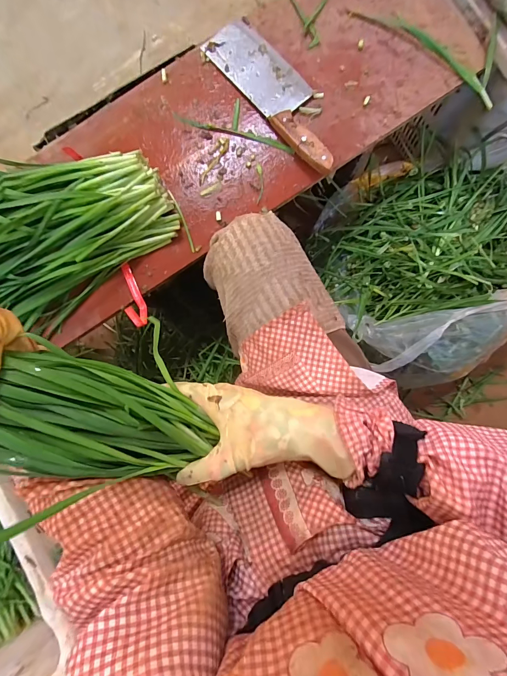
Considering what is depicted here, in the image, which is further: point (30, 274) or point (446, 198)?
point (446, 198)

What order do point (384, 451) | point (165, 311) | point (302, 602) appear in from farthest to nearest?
point (165, 311) → point (384, 451) → point (302, 602)

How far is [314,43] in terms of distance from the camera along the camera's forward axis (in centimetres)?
48.3

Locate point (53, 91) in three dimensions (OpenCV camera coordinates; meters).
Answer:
(-0.563, -0.694, 0.903)

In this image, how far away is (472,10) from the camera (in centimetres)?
47.7

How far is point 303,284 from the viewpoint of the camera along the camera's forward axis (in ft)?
1.202

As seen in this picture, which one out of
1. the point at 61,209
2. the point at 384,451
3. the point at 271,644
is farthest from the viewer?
the point at 61,209

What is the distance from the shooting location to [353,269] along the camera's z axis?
0.658 metres

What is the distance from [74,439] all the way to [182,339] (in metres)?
0.471

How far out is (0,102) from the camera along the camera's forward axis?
0.887 m

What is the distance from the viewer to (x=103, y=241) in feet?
1.433

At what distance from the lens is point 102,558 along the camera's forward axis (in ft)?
0.762

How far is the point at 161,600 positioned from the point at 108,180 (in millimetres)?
452

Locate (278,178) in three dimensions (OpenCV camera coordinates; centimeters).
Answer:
(3.7, -23.9, 47.8)

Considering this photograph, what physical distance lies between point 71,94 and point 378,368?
1.098m

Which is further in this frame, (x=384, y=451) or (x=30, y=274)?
(x=30, y=274)

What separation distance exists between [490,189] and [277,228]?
534mm

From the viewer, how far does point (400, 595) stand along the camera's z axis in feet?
0.609

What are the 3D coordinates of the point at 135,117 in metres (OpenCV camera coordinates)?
(-0.178, -0.334, 0.486)

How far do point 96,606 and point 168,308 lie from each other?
1.884ft

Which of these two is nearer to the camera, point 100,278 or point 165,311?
point 100,278

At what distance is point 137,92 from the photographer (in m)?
0.493

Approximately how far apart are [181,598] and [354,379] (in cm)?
23.8
